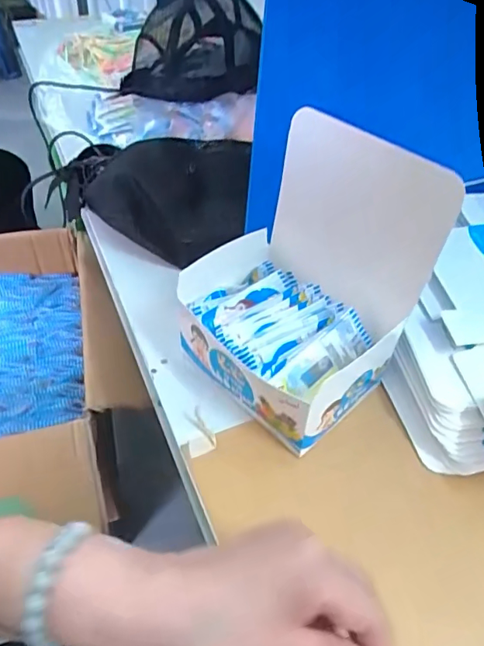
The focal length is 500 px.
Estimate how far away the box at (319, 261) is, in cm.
37.7
